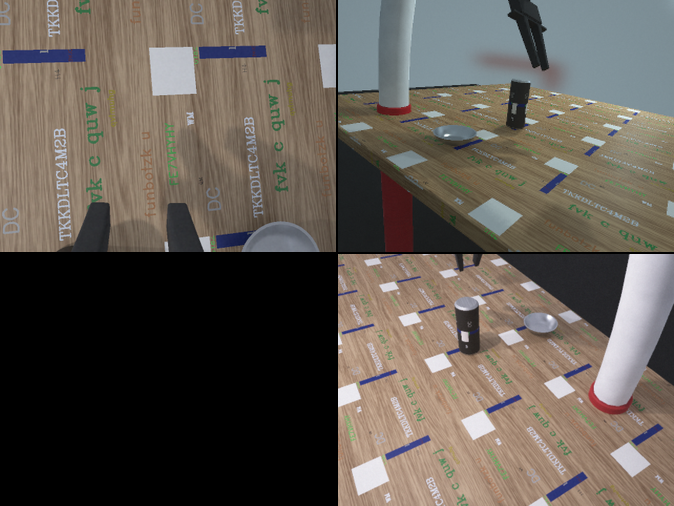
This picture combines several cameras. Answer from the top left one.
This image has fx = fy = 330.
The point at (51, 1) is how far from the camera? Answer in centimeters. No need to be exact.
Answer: 34cm.
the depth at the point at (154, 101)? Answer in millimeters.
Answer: 355mm.
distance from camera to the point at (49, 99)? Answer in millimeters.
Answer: 330mm.
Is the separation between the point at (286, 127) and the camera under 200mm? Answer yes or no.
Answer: No.
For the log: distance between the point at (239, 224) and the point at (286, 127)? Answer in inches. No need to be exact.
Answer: 5in.
